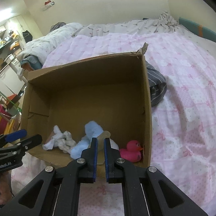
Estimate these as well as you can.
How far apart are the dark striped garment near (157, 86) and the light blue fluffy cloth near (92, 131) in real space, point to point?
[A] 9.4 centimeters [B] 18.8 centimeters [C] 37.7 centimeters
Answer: B
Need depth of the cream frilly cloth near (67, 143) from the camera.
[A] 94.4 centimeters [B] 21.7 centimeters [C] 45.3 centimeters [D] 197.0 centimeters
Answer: B
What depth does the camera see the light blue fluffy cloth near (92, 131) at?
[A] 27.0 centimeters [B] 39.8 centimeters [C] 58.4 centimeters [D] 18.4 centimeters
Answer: D
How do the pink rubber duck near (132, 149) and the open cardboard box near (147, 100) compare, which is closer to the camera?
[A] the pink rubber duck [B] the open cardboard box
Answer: B
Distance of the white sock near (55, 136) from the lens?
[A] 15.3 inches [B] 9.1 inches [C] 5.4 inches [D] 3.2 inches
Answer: B
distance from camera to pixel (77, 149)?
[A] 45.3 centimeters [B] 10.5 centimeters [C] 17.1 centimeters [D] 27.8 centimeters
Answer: C
